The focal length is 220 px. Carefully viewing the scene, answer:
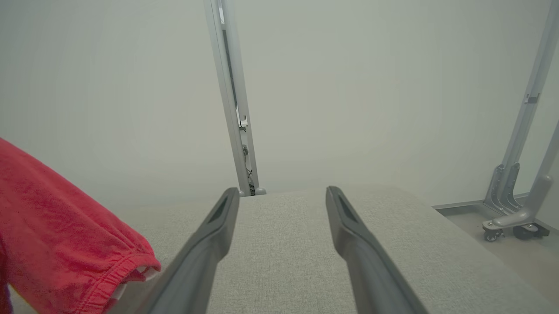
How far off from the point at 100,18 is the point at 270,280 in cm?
78.6

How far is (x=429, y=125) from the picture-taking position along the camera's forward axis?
0.727 m

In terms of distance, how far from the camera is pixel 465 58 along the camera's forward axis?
648 millimetres

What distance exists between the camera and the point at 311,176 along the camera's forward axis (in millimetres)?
783

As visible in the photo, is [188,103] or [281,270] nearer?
[281,270]

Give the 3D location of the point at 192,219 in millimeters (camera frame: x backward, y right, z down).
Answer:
(-407, -164, 87)

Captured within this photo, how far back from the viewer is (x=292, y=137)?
2.377ft

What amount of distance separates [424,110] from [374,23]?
32.2 centimetres

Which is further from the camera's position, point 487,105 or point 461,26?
point 487,105

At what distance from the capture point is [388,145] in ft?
2.454

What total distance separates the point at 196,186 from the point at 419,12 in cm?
87.8

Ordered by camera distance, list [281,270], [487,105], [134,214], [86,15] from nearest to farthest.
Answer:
[281,270] → [134,214] → [86,15] → [487,105]

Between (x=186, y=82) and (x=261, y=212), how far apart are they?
1.570 ft

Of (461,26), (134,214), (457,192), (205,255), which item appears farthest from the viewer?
(457,192)

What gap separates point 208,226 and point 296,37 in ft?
2.221

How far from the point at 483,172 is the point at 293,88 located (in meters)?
0.804

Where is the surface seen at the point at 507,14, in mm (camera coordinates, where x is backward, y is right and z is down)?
(-600, 695, -483)

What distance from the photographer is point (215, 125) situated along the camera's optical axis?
690mm

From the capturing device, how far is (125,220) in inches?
16.83

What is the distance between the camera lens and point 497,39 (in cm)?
62.7

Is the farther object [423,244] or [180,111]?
[180,111]

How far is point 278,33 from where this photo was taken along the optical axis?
0.608m

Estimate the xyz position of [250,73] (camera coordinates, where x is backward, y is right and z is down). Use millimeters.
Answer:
(-645, -87, -301)
